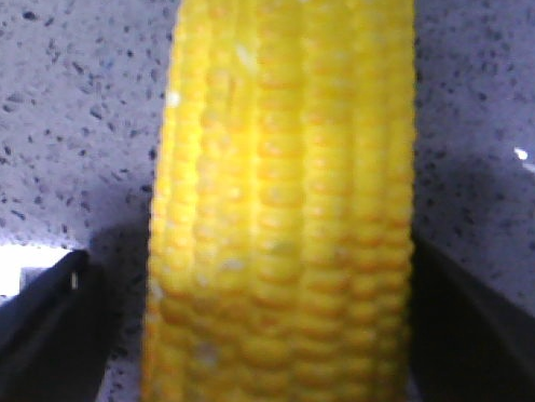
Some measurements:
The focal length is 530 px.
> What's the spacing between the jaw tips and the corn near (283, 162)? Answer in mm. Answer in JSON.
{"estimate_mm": 43}
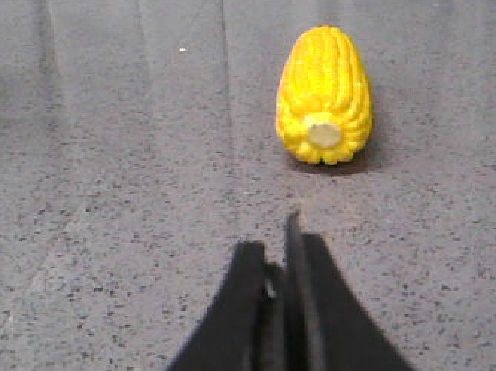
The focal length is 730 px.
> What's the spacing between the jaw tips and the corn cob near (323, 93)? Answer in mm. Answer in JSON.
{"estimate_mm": 261}
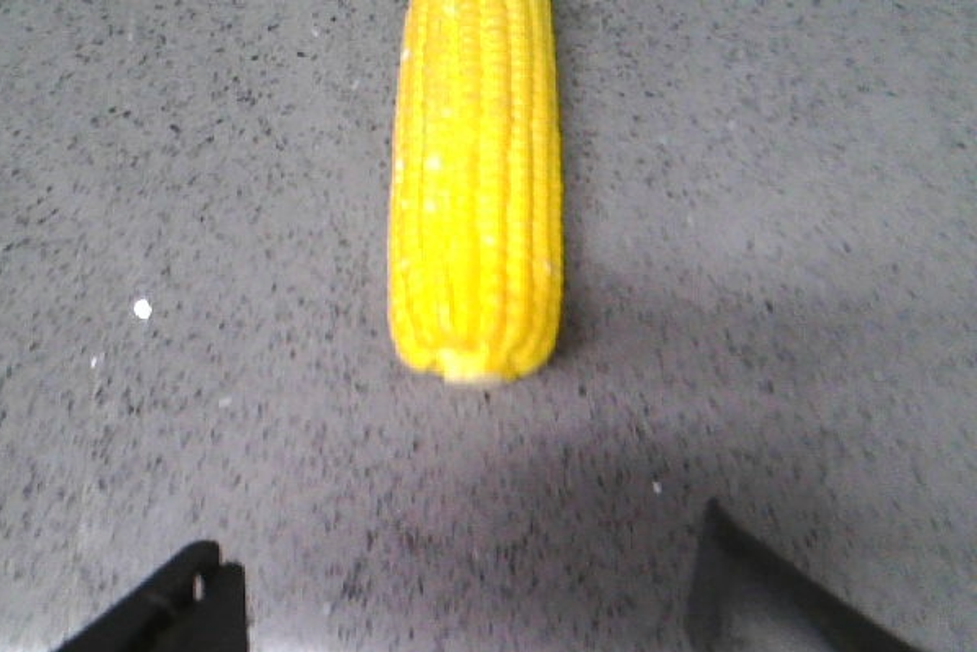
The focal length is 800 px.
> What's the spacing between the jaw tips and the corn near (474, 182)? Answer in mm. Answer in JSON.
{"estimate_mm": 139}
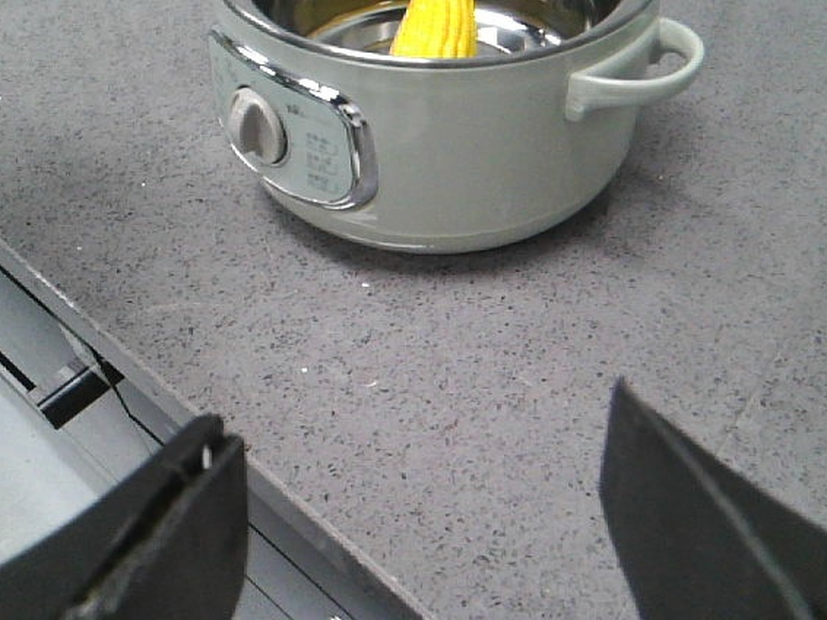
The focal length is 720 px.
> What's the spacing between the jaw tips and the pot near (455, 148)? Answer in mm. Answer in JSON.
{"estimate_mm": 234}
